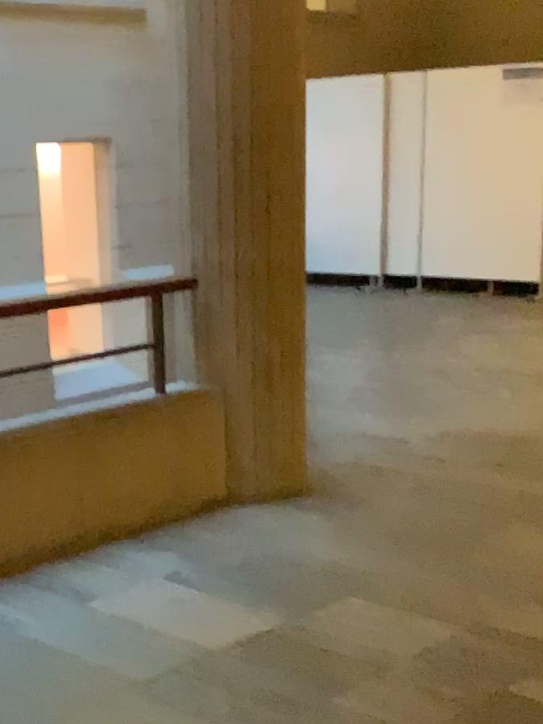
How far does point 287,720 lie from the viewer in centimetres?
328

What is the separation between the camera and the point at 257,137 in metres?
5.08

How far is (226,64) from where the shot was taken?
513 centimetres

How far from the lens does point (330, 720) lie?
3278 millimetres

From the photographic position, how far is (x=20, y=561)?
447 centimetres

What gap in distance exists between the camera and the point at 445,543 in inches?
186

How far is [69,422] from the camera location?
473 centimetres
